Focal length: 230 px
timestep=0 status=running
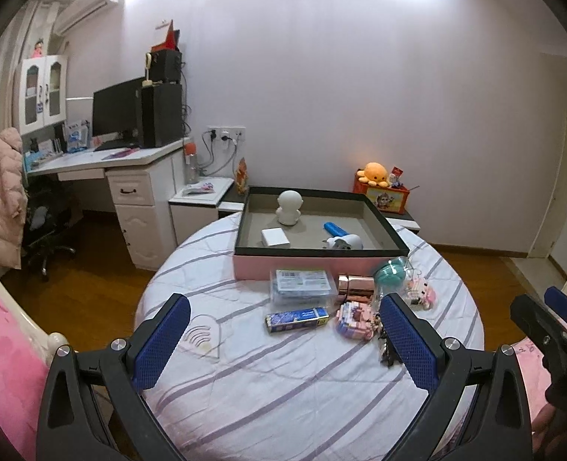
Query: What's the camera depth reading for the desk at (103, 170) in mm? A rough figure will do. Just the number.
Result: 915
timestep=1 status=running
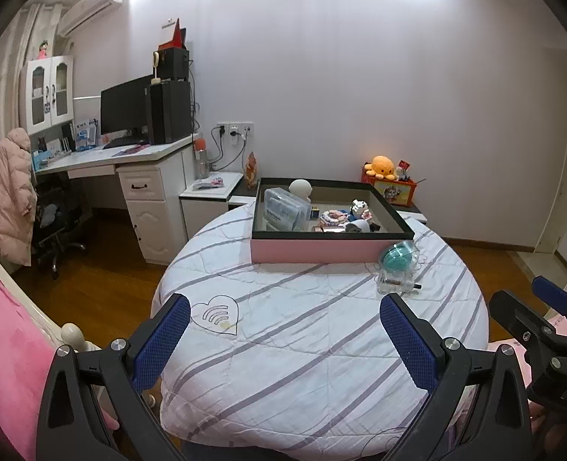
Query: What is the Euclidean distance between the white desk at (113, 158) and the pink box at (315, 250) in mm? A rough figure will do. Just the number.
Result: 1202
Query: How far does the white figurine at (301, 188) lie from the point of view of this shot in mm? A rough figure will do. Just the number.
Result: 481
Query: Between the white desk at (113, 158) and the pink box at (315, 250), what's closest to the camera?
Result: pink box
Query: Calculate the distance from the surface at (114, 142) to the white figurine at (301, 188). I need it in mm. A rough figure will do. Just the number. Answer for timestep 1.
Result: 1608
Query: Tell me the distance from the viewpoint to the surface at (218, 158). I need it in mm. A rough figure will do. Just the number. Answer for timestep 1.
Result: 1468
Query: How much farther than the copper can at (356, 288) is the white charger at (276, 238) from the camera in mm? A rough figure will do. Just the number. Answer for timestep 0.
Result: 102
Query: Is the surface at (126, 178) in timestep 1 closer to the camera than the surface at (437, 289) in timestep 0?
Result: No
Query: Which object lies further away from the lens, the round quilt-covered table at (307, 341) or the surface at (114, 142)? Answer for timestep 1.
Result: surface at (114, 142)
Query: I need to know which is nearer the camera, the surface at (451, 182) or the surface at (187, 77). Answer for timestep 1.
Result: surface at (187, 77)
